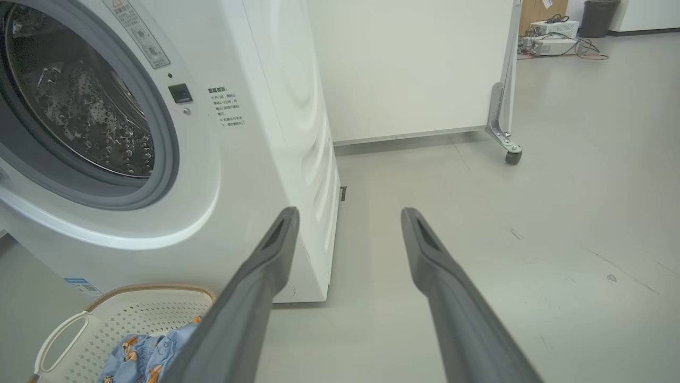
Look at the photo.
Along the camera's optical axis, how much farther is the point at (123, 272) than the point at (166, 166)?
Depth difference is 134 mm.
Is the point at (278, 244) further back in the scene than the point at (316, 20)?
no
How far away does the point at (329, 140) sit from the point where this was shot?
Roughly 749 mm from the viewpoint.
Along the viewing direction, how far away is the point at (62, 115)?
Looks like 485 mm.
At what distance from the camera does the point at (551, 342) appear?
431 mm, roughly.
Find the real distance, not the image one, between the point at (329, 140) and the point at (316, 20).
I'd say 358 mm.
